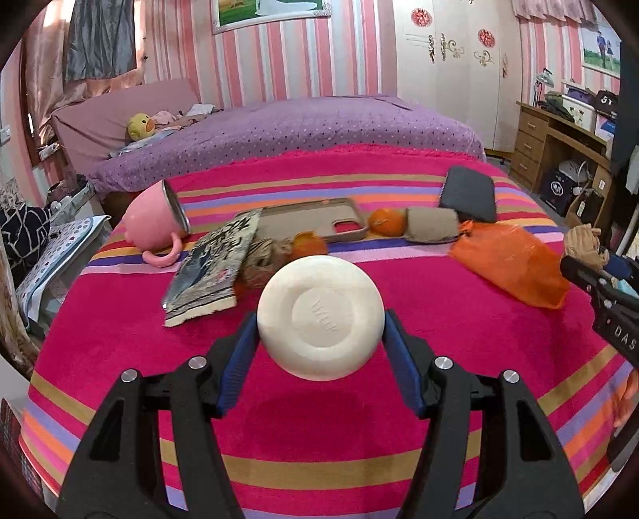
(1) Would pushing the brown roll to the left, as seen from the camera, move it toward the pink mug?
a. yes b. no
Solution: a
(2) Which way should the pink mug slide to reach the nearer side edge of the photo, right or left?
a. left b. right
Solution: a
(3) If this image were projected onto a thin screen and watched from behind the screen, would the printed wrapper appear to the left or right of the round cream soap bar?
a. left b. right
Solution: b
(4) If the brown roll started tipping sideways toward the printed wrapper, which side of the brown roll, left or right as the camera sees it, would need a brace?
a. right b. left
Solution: b
